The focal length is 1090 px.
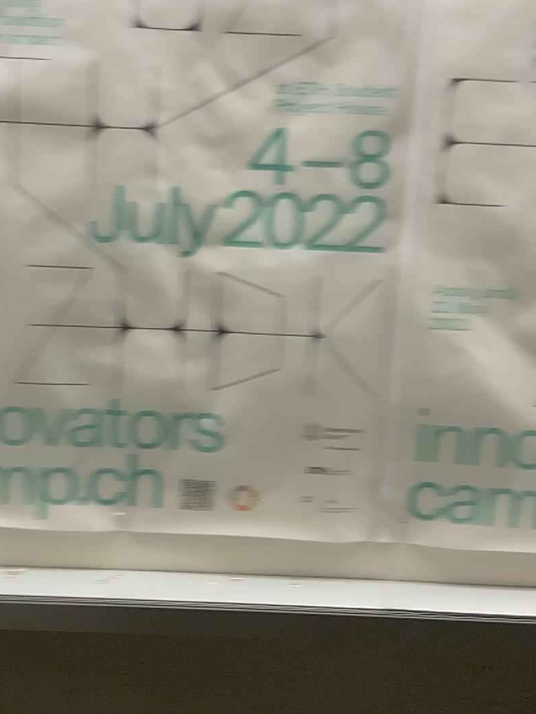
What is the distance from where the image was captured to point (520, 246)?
1.84m

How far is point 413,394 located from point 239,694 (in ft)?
2.13

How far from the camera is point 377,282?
184cm

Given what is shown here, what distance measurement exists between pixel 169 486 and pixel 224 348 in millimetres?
264

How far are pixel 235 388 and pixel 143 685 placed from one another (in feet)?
1.94

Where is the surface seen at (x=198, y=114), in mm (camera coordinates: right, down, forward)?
(-112, -400, 1771)

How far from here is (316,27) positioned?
175cm

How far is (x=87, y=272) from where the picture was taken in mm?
1814

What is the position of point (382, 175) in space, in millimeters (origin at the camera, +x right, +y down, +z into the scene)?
(191, -302, 1808)

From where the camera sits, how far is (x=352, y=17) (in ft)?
5.74

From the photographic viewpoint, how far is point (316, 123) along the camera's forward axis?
1.79 metres

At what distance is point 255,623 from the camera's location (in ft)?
6.11

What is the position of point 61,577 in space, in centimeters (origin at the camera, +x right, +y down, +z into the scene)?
(-36, 38, 190)

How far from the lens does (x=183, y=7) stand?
68.2 inches

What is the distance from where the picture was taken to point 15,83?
1.74 m
